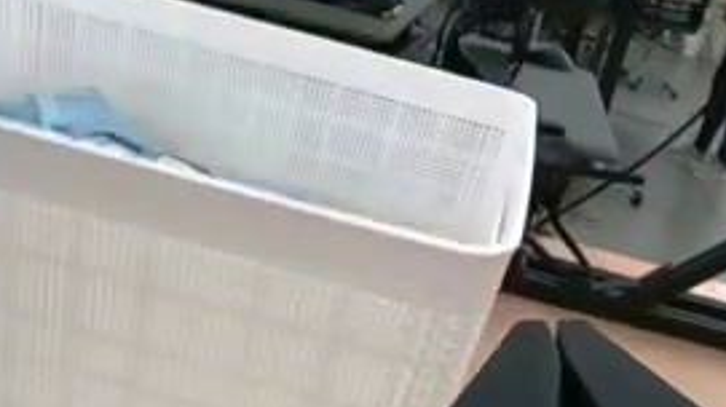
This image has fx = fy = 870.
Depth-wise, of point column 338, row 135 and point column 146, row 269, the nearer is point column 146, row 269.
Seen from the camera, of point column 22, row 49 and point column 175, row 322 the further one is point column 22, row 49.
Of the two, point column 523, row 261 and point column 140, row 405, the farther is point column 523, row 261.
